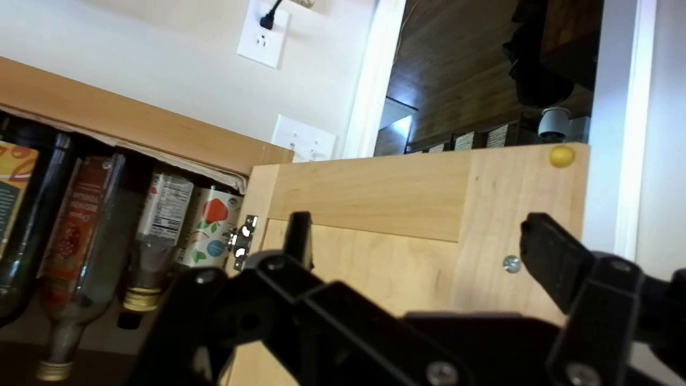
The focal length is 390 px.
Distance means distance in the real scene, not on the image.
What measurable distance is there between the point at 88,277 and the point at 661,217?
145.3 cm

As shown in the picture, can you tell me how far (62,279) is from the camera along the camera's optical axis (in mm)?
411

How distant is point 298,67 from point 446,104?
3.073m

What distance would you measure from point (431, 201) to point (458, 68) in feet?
9.891

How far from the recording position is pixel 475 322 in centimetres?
9.4

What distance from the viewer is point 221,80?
740mm

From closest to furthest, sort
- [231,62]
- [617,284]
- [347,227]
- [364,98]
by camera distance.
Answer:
[617,284], [347,227], [231,62], [364,98]

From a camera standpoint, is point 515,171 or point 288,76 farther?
point 288,76

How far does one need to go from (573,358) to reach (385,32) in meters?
0.915

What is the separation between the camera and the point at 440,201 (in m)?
0.237

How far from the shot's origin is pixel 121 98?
1.284 ft

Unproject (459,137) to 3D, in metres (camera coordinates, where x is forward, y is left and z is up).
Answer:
(4.089, -1.181, 0.588)

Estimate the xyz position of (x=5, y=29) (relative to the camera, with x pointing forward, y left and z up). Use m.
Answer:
(0.609, 0.527, 0.255)

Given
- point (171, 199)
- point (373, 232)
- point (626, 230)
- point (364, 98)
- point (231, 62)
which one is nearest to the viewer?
point (373, 232)

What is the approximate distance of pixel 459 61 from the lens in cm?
288.1

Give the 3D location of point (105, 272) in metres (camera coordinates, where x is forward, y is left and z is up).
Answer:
(0.435, 0.265, -0.087)

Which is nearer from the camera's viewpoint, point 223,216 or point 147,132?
point 147,132

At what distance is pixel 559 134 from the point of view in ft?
10.203

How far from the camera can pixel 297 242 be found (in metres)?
0.131

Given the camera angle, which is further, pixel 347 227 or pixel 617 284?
pixel 347 227

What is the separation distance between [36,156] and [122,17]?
40.0 cm

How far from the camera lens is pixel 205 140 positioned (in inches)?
16.71

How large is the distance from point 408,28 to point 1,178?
8.589 ft
